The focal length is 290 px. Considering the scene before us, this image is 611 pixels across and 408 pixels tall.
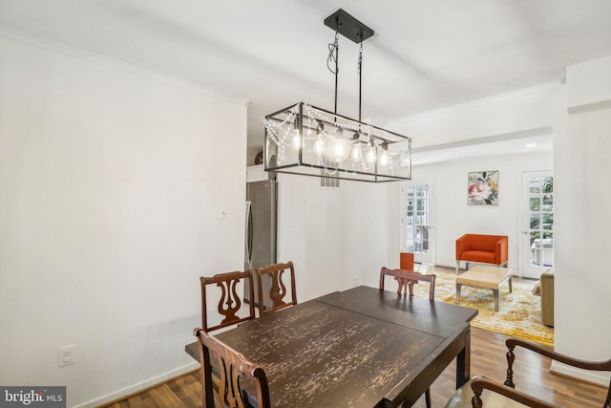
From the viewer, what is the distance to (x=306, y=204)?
3770 millimetres

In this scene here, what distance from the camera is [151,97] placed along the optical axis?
2400 millimetres

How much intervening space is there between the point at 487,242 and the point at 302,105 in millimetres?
6145

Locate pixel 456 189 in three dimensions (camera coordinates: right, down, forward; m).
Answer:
(3.48, -0.33, 6.77)

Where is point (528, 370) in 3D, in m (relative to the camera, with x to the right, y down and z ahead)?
(1.94, 1.45, 2.56)

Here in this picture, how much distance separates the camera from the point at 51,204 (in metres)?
1.96

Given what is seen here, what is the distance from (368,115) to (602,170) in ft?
7.04

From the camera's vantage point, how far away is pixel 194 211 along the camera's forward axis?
104 inches

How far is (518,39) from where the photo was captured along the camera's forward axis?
1.93m

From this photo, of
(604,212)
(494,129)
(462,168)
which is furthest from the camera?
(462,168)

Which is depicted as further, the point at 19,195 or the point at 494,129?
the point at 494,129

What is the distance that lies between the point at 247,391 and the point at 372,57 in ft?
7.17

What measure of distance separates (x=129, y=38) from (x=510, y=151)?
21.0ft

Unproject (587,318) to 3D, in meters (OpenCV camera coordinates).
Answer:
(2.27, 0.92, 2.36)

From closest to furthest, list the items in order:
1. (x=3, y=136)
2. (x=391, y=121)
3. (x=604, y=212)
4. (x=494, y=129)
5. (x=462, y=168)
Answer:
1. (x=3, y=136)
2. (x=604, y=212)
3. (x=494, y=129)
4. (x=391, y=121)
5. (x=462, y=168)

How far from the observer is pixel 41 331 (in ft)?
6.31

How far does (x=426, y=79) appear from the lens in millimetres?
2521

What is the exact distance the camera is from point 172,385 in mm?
2373

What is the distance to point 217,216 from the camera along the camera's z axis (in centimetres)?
278

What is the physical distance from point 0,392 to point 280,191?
2.90m

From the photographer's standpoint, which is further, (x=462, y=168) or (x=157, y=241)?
(x=462, y=168)

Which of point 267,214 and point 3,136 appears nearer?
point 3,136

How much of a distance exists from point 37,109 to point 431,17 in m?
2.54
